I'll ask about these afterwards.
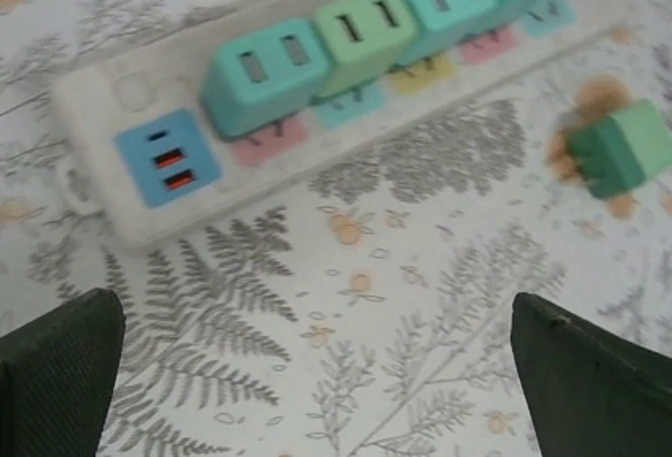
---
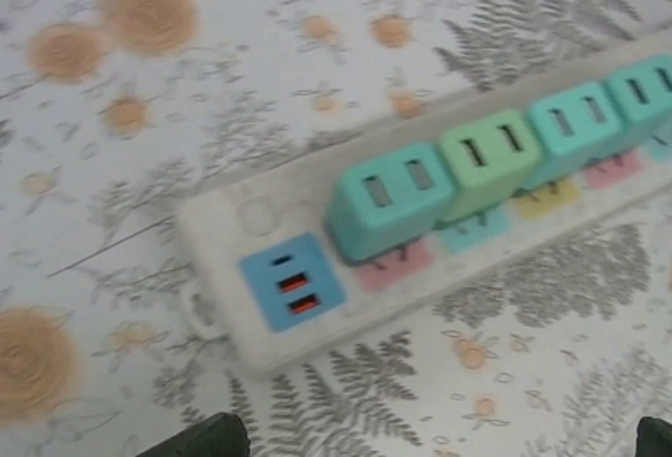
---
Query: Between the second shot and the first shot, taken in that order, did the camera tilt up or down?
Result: down
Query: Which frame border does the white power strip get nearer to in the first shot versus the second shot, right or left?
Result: left
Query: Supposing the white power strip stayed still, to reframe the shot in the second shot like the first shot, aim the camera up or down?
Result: down
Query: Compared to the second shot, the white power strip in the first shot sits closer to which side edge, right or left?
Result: left
